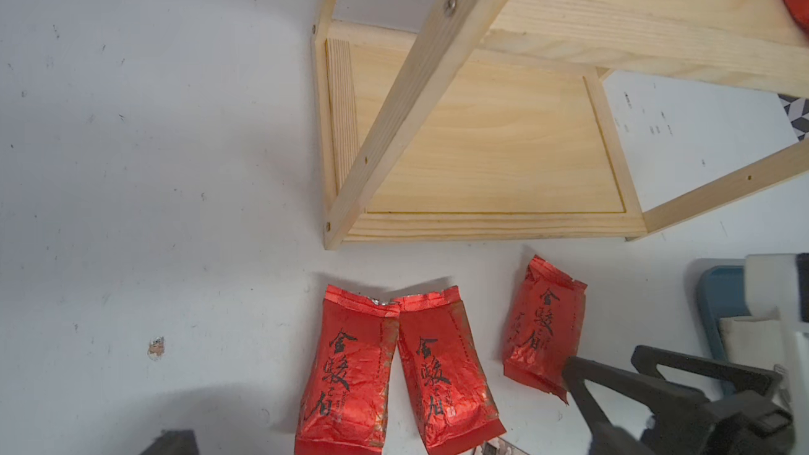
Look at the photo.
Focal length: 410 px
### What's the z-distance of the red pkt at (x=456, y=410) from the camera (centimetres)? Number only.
27.6

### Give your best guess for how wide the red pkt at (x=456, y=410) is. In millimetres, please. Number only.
52

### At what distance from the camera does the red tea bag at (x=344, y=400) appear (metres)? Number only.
0.256

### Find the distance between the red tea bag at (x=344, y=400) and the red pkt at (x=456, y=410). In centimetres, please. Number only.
7.7

